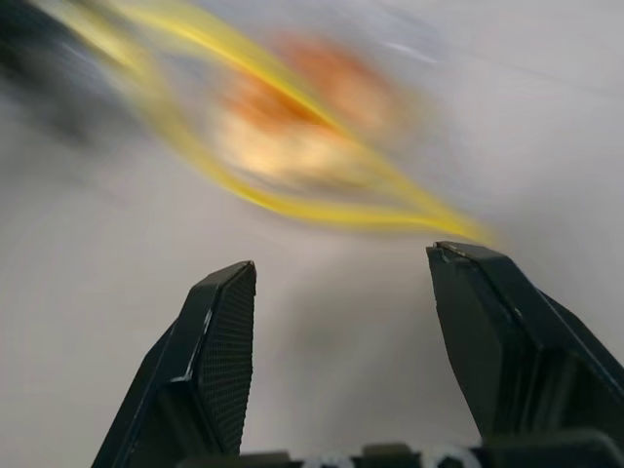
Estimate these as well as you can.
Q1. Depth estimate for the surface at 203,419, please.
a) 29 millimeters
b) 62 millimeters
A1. b) 62 millimeters

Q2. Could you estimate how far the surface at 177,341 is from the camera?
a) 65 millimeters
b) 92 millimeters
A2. a) 65 millimeters

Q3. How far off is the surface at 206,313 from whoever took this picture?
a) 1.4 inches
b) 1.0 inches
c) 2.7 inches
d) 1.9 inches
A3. c) 2.7 inches

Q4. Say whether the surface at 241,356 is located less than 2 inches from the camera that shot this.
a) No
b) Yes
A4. a) No

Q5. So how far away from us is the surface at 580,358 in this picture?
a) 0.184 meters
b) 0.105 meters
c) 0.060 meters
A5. c) 0.060 meters

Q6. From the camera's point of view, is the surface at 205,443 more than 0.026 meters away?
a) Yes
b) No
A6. a) Yes

